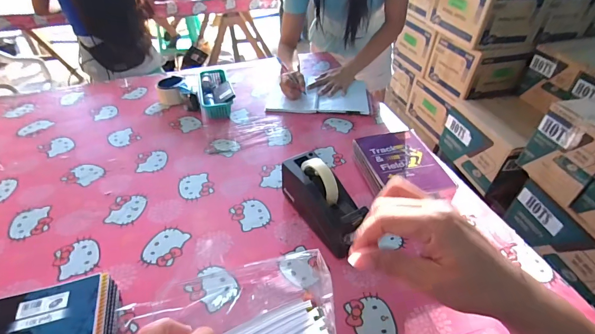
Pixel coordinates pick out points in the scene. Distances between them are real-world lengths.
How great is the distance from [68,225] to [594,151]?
1.516 meters

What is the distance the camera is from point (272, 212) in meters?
0.688

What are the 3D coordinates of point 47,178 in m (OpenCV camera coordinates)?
(-0.568, 0.026, 0.755)

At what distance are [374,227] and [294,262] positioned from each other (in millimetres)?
389

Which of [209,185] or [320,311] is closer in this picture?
[320,311]

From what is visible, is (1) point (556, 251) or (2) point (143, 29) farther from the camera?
(2) point (143, 29)

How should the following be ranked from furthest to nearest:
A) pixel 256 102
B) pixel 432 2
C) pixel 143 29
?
pixel 432 2
pixel 143 29
pixel 256 102

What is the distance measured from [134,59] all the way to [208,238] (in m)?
1.289

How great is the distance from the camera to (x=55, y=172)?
30.23 inches

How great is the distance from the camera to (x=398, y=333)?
0.508 meters

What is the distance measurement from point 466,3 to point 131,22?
5.287ft

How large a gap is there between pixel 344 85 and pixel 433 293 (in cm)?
93.5

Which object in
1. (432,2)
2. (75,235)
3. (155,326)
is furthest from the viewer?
(432,2)

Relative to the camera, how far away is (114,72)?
1553mm

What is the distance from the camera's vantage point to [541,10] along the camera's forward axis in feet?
5.308

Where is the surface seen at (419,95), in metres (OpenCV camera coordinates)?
(0.789, -0.465, 2.148)

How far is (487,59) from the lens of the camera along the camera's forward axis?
172.0 centimetres

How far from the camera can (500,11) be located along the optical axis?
1.554m

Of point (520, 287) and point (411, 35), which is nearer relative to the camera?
point (520, 287)

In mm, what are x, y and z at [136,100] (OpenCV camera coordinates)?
(-494, -204, 1022)

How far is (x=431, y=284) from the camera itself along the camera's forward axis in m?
0.220

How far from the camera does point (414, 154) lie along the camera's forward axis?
0.741 m

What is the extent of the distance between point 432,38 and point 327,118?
53.20 inches
